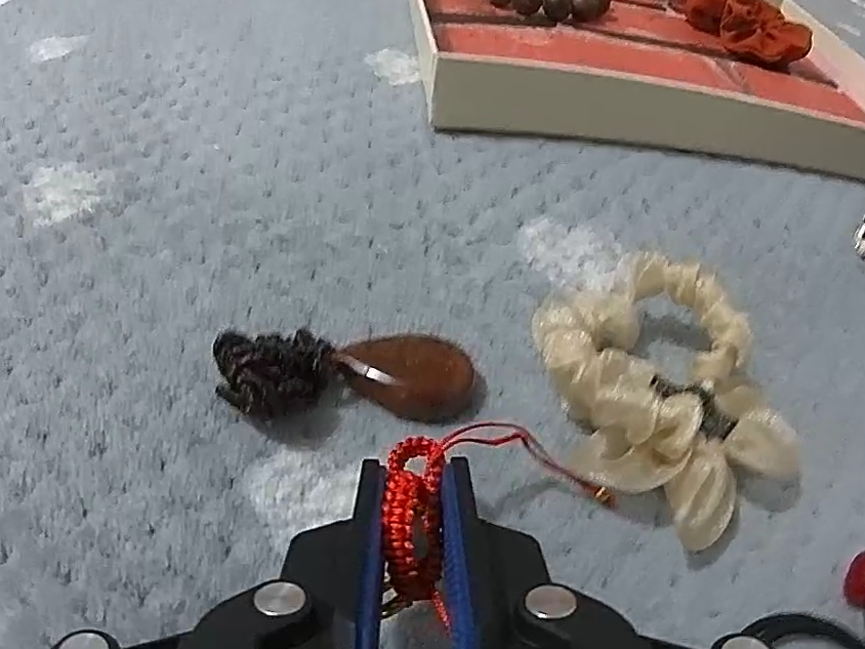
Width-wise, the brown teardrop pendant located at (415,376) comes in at 23 mm.
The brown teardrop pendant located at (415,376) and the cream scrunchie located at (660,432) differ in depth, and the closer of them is the cream scrunchie.
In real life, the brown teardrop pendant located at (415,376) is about 34 mm long.
